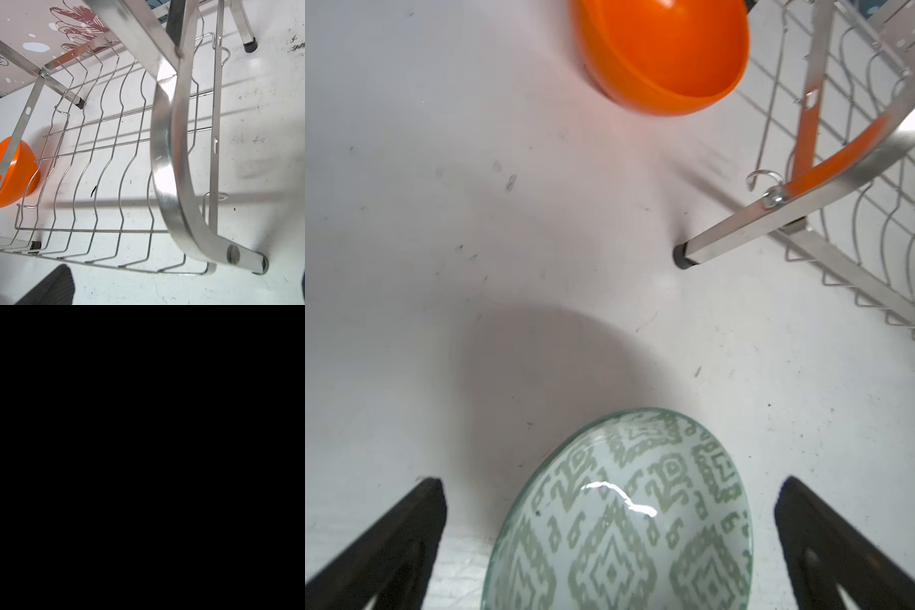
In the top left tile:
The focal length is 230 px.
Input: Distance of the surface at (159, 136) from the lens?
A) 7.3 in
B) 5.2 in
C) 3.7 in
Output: C
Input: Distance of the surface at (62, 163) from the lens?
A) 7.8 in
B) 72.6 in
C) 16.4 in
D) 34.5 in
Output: C
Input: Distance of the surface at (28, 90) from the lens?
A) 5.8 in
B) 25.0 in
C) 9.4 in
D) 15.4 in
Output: B
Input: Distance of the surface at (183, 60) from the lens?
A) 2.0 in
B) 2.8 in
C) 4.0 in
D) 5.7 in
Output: C
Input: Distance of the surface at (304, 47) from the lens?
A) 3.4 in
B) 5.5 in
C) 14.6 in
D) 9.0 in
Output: D
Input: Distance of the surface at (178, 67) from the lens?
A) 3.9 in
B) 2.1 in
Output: A
